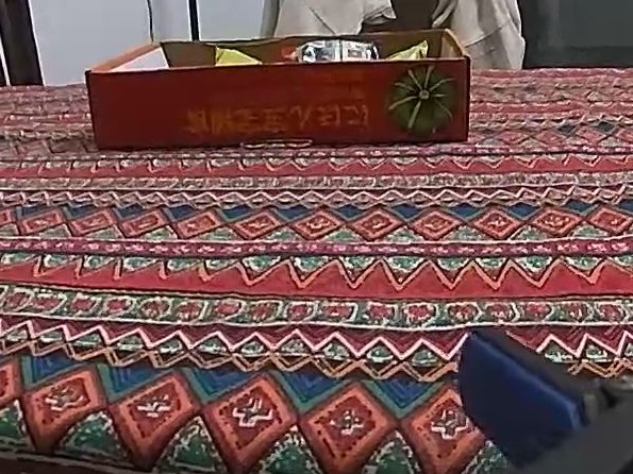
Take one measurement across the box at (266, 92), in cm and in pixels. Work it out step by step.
Actual span ≈ 32.3 cm
Edge pixels: (89, 98), (468, 86)
Span in pixels = √((468 - 89)² + (98 - 86)²) = 379 px
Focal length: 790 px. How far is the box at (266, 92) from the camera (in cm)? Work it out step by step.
Distance from the camera = focal length × actual span / span in pixels = 790 × 32.3 / 379 = 67.3 cm
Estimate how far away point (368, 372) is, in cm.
29.7
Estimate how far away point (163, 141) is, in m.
0.69
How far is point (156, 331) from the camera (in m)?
0.35
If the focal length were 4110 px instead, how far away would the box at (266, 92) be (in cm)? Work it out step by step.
Distance from the camera = focal length × actual span / span in pixels = 4110 × 32.3 / 379 = 350.3 cm
